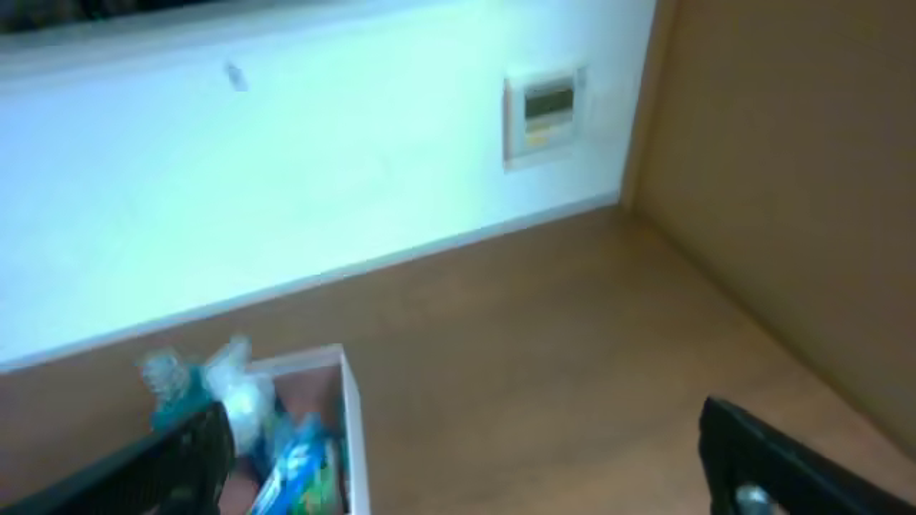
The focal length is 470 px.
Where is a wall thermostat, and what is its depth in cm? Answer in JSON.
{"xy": [546, 93], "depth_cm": 68.2}
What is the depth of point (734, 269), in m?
0.662
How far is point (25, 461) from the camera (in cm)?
55.3
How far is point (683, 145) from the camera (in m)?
0.702
